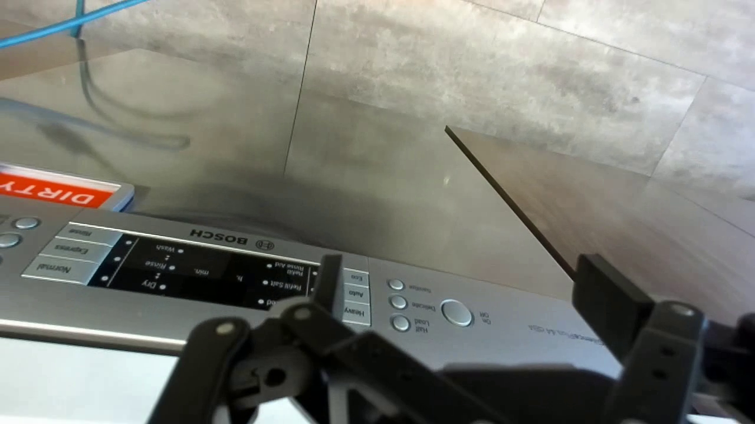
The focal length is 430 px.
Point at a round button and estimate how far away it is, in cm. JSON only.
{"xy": [457, 314], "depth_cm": 28.3}
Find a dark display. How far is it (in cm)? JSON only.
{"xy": [150, 265], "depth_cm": 24.3}
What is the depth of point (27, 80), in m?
0.510
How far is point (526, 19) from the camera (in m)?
0.924
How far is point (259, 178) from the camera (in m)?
0.425
